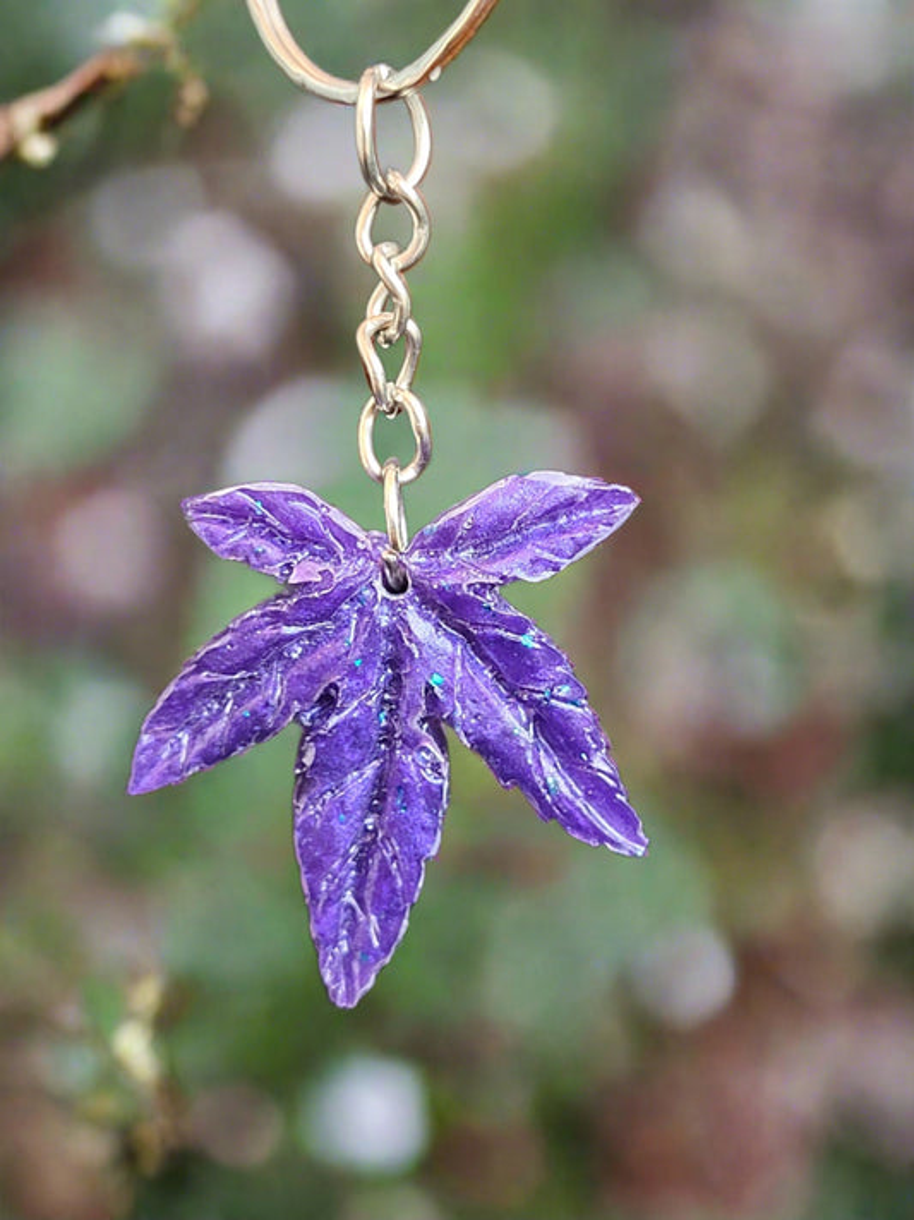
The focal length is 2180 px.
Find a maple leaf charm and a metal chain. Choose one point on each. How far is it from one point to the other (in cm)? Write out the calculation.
Maple leaf charm: at (393, 688), depth ≈ 15.1 cm
Metal chain: at (390, 294), depth ≈ 15.7 cm
Difference in the image plane ≈ 2.8 cm
Depth difference = 15.7 - 15.1 = 0.6 cm
Distance = sqrt(difference in the image plane^2 + depth difference^2) = sqrt(2.8^2 + 0.6^2) = 2.9 cm
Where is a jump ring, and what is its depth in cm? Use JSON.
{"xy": [371, 134], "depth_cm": 15.4}
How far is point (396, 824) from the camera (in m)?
0.149
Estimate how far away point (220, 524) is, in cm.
14.9
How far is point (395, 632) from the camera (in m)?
0.151
